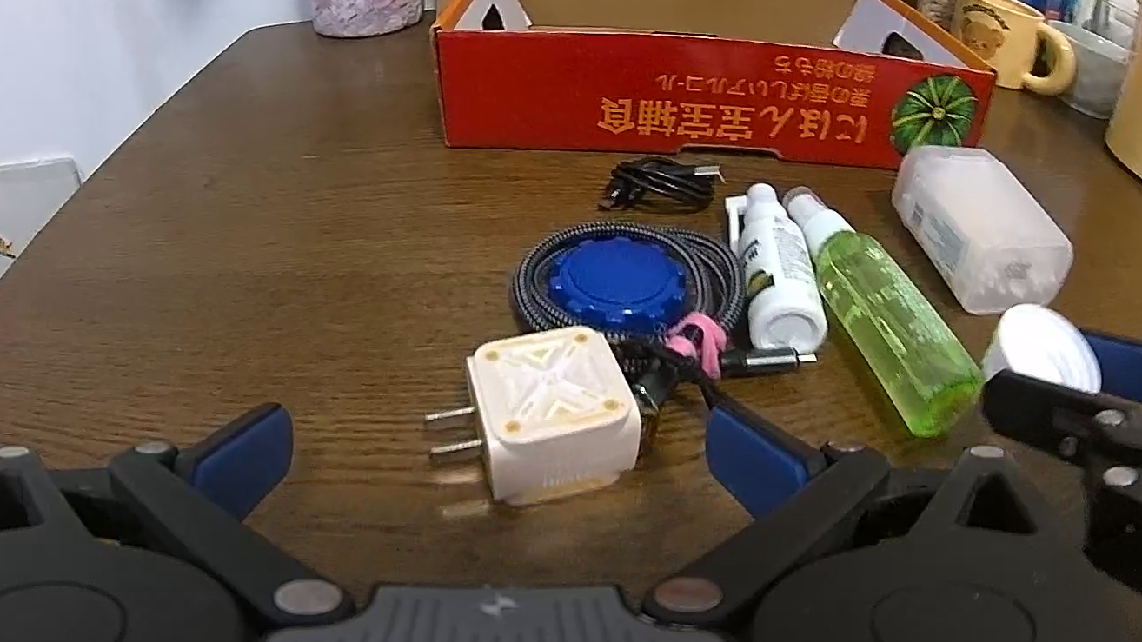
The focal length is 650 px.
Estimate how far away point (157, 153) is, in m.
0.399
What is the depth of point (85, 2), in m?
0.651
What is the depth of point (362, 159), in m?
0.366
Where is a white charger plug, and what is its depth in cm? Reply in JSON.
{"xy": [553, 420], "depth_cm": 16.7}
